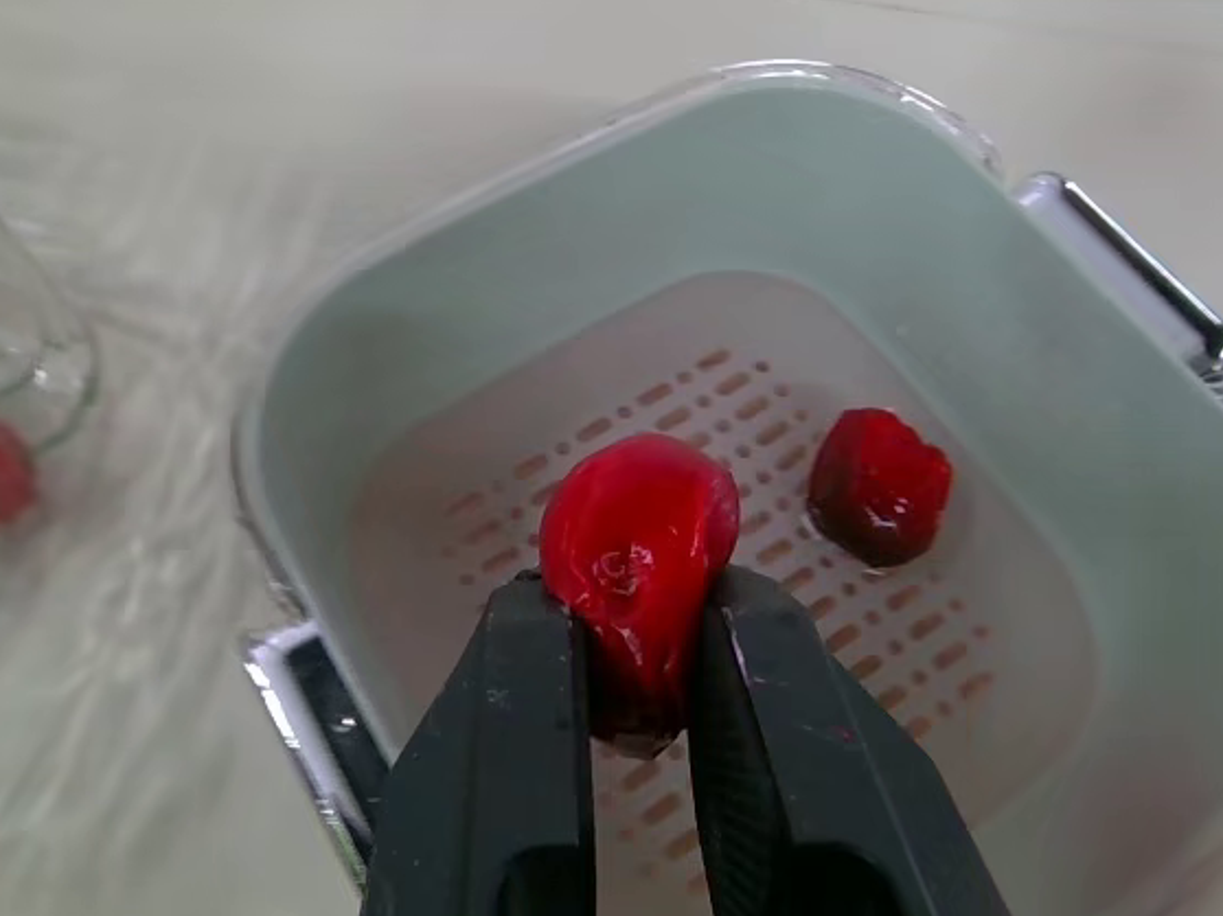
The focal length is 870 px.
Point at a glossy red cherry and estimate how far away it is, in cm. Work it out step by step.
Pixel: (638, 548)
Endpoints: (539, 564), (702, 610)
Size in the image = √((702 - 539)² + (610 - 564)²) = 169 px
Physical size ≈ 1.6 cm
Distance = focal length × physical size / size in the image = 870 × 1.6 / 169 = 8.2 cm
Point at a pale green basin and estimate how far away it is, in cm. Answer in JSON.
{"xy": [481, 340], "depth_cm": 18.5}
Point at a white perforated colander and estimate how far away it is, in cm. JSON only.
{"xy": [766, 395], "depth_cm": 20.0}
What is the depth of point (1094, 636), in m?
0.173
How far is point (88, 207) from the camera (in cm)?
24.3
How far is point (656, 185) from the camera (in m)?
0.170
